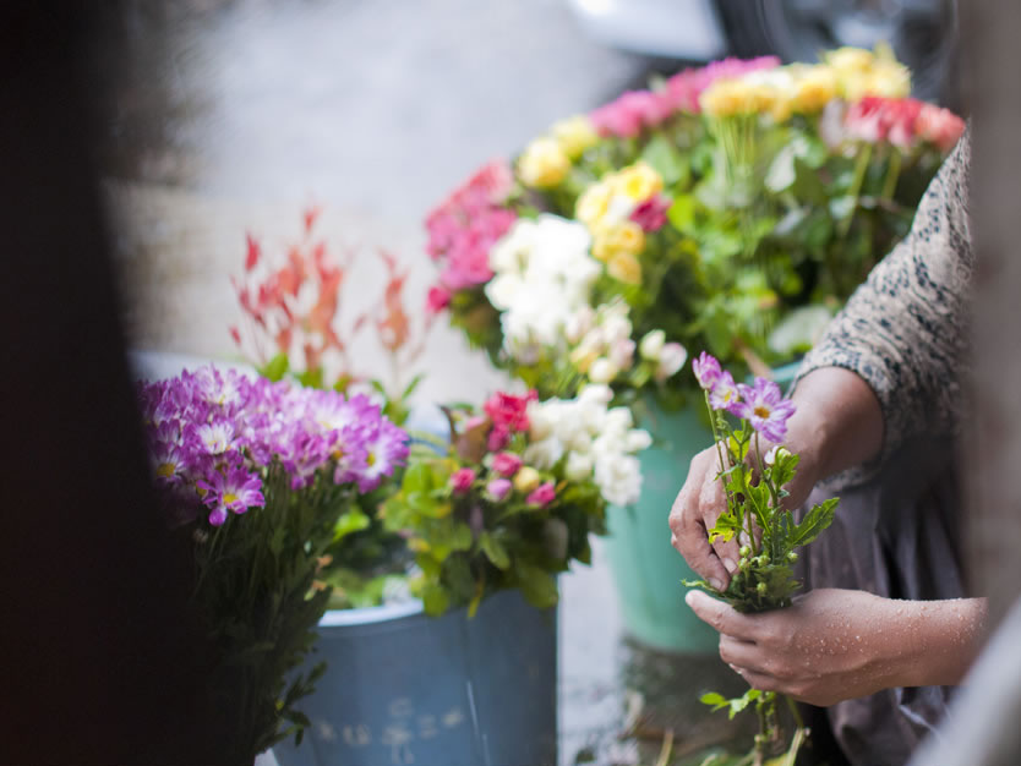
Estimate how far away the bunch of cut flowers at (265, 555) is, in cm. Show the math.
Opposite edges: (182, 371), (300, 728)
Real span ≈ 28.0 cm
Span in the image = √((300 - 182)² + (728 - 371)²) = 376 px
Focal length ≈ 3190 px
Distance = focal length × real span / span in the image = 3190 × 28.0 / 376 = 237.6 cm
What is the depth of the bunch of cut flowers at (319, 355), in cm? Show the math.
Opposite edges: (255, 235), (397, 598)
Real span ≈ 33.4 cm
Span in the image = √((397 - 255)² + (598 - 235)²) = 390 px
Distance = focal length × real span / span in the image = 3190 × 33.4 / 390 = 273.2 cm
